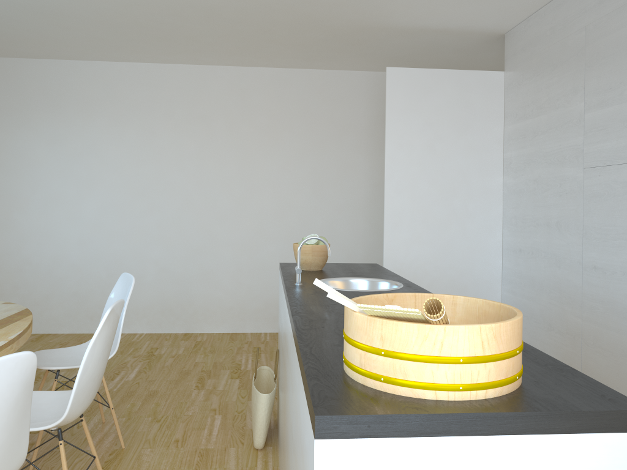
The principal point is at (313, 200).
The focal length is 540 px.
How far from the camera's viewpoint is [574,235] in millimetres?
3321

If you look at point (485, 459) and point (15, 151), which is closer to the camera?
point (485, 459)

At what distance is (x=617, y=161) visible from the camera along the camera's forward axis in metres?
2.93

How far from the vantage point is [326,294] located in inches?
85.1

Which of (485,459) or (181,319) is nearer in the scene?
(485,459)

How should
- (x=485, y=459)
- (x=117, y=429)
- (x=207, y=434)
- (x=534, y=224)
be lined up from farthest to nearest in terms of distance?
(x=534, y=224)
(x=207, y=434)
(x=117, y=429)
(x=485, y=459)

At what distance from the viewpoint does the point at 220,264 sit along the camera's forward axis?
216 inches

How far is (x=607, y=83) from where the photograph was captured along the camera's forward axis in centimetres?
303

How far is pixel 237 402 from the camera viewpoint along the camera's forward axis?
11.7 ft

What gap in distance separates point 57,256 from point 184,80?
2.15 m

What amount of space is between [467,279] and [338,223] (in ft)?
5.41

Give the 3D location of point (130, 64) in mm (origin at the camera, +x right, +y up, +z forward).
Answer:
(-1825, 1361, 5411)

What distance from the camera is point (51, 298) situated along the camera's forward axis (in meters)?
5.33

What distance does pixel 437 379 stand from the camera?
0.99m

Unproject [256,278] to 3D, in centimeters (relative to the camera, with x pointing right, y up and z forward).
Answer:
(-58, -79, 551)

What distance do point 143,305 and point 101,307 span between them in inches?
15.9

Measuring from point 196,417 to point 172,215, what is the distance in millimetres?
2543

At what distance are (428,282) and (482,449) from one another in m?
3.40

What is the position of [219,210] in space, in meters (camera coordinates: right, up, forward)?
(-0.95, -0.10, 5.48)

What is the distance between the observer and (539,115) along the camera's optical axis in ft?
12.4

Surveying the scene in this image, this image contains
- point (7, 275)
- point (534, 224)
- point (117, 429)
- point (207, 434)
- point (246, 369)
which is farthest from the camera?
point (7, 275)

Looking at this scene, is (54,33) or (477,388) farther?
(54,33)

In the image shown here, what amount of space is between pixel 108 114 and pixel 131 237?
4.09 feet
